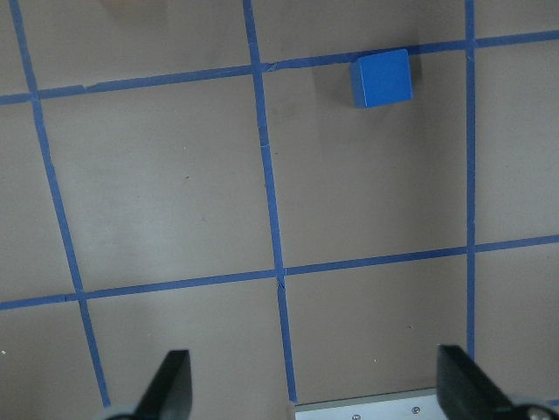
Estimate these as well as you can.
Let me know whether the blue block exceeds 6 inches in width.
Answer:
no
